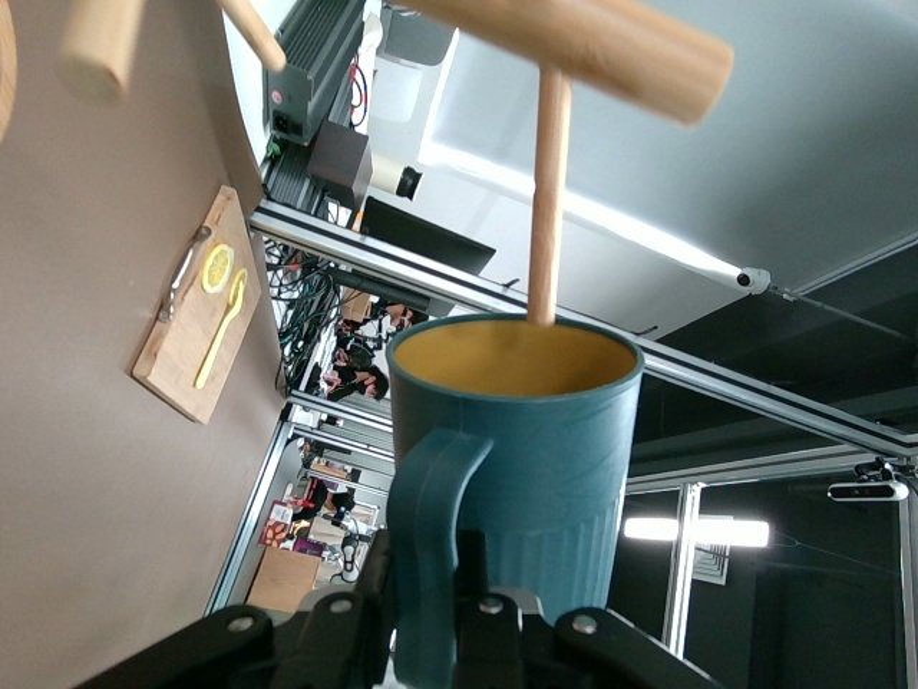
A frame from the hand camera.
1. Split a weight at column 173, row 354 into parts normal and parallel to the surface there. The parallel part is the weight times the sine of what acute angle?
about 1 degree
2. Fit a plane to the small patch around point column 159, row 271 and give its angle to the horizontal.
about 0 degrees
